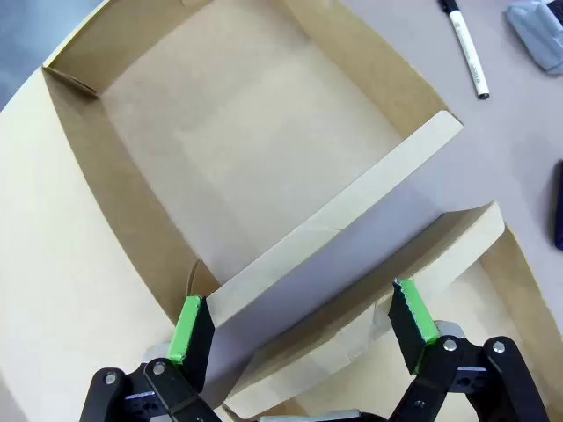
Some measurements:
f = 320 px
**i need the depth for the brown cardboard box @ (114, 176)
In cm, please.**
20.8 cm, roughly.

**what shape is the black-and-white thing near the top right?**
long, thin cylinder

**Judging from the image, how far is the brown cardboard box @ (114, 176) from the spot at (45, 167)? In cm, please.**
roughly 5.3 cm

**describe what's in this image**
A black gripper with green-tipped fingers is over open, empty cardboard boxes on a pale surface, with a black-and-white marker and a few partly visible items at the right edge.

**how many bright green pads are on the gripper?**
two

